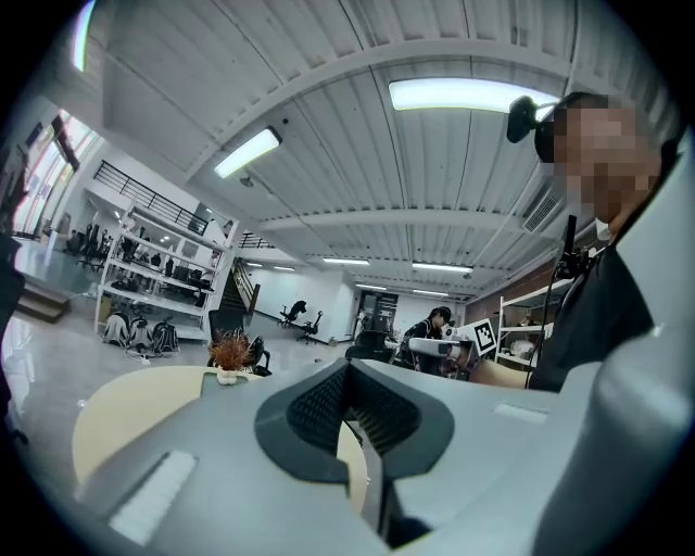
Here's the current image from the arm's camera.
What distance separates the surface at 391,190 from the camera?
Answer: 199.3 centimetres
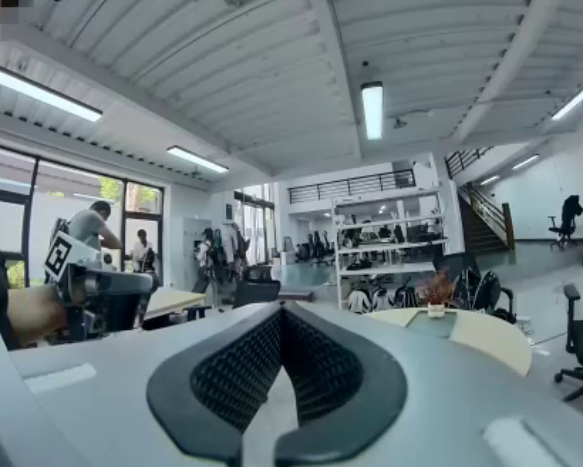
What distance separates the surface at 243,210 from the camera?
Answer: 579.0 centimetres
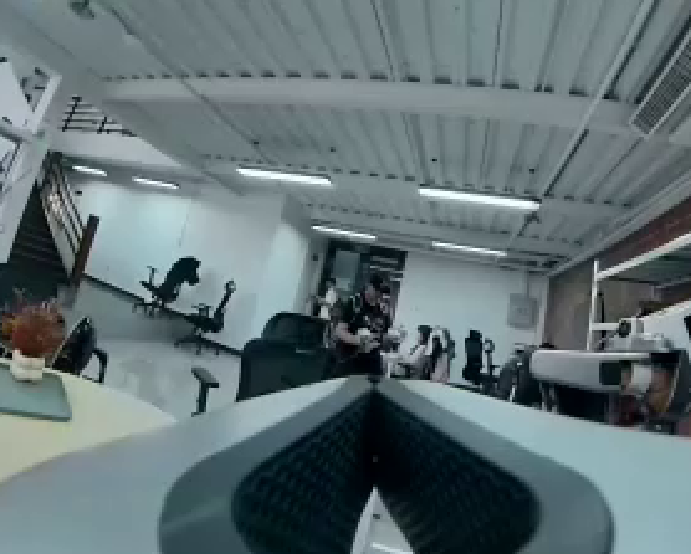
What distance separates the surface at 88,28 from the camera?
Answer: 249.3 centimetres
